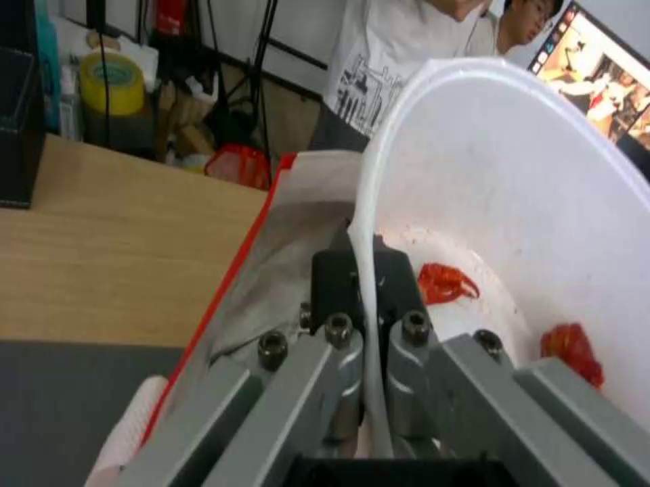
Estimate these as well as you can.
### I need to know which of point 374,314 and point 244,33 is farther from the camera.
point 244,33

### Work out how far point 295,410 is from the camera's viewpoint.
7.3 cm

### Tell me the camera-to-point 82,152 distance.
47.7 cm

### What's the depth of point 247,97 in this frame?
204.7 cm

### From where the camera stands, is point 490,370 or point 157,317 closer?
point 490,370

